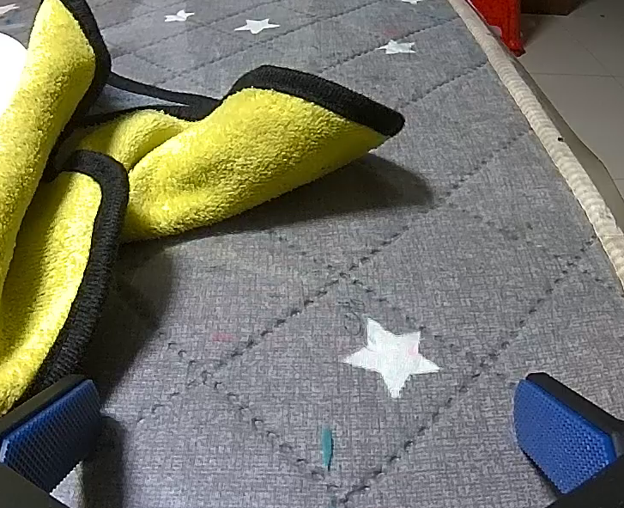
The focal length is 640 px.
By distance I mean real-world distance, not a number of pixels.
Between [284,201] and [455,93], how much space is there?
118 millimetres

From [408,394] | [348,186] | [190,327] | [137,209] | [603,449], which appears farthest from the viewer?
[348,186]

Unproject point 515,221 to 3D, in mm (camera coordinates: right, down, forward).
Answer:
(71, -11, 217)

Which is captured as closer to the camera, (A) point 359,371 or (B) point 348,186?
(A) point 359,371

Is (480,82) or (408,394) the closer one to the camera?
(408,394)

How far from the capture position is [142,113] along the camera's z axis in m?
0.232

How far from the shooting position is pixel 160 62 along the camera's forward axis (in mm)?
332

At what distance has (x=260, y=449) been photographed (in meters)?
0.150

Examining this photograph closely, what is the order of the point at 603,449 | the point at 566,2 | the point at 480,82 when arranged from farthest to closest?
the point at 566,2 → the point at 480,82 → the point at 603,449

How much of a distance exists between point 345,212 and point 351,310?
1.89 inches

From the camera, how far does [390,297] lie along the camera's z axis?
0.622ft

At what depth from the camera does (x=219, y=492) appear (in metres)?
0.140

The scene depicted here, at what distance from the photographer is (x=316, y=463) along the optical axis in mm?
146

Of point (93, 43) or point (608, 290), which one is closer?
point (608, 290)

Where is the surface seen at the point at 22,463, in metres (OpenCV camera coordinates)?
(-0.047, 0.034, 0.093)

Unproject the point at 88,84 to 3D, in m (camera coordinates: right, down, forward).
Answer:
(-0.078, -0.058, 0.209)

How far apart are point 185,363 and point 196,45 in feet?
0.765

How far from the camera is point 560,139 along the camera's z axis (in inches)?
10.05

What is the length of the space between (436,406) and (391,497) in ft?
0.095

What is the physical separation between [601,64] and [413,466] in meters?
2.125

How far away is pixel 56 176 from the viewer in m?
0.188

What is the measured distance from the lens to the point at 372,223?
0.713 feet

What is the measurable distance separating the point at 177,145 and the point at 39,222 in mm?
55
